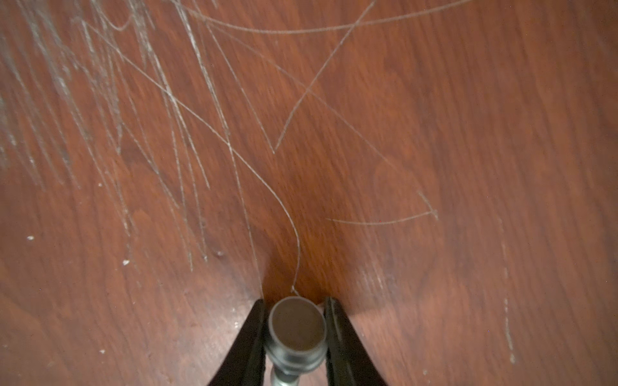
**Question:** What is the distance between the camera and pixel (181,38)? (Unit: millimetres)
**Answer:** 77 mm from the camera.

**Question:** Please report the distance between the lens and pixel (251,35). (Unit: millimetres)
**Answer:** 77 mm from the camera.

**Question:** Find the distance between pixel (442,238) and pixel (219,150). (Unit: millimetres)
**Answer:** Best guess: 95 mm.

**Question:** From this vantage point, how far off is pixel (219,150)? (Unit: millimetres)
**Answer:** It's 84 mm away.

**Question:** What's the as-the-crow-flies distance from pixel (181,38) to pixel (549,127)? (Unit: millimetres)
**Answer:** Approximately 137 mm.

